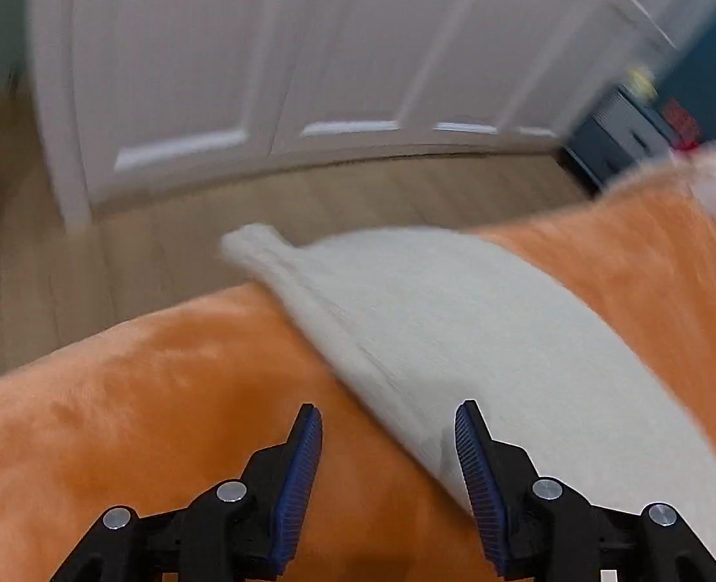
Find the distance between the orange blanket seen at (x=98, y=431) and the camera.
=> 0.097 m.
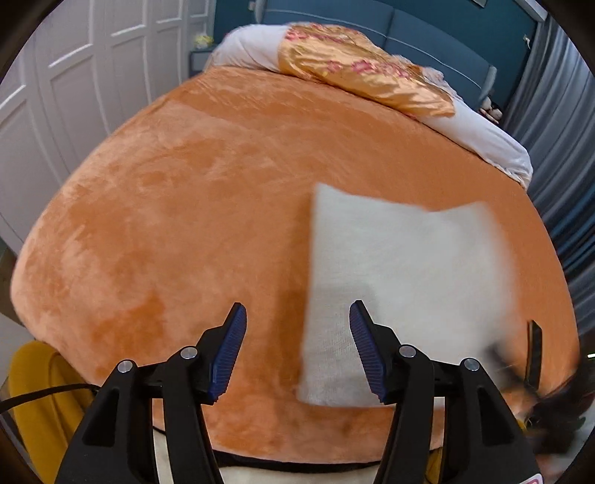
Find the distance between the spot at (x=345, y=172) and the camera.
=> 0.407 m.
